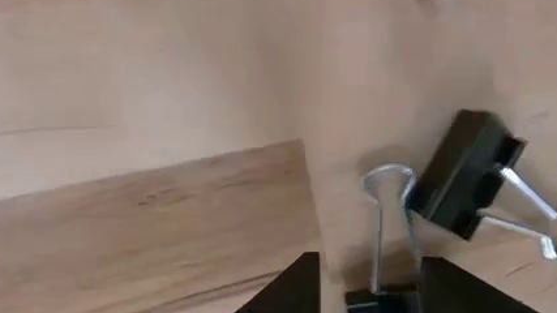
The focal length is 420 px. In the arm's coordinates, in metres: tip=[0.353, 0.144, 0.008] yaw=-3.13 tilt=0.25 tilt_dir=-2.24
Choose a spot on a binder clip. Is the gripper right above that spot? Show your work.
Binder clip: pixel (470, 170)
Spot straight below the gripper: (360, 249)
Offset right in the picture ≈ 0.029 m
Offset up in the picture ≈ 0.024 m
Picture right, in the arm's axes = (cos(yaw), sin(yaw)) = (cos(-3.13), sin(-3.13)) = (-1.000, -0.012)
Picture up, in the arm's axes = (-sin(yaw), cos(yaw)) = (0.012, -1.000)
Move = offset right × picture right + offset up × picture up = 0.029 × (-1.000, -0.012) + 0.024 × (0.012, -1.000) = (-0.029, -0.024) m
Goal = tip + move = (0.353, 0.144) + (-0.029, -0.024) = (0.324, 0.120) m
Distance to move = √((-0.029)² + (-0.024)²) = 0.038 m
Lined up (within 0.02 m)? 0.038 ≥ 0.02, so no
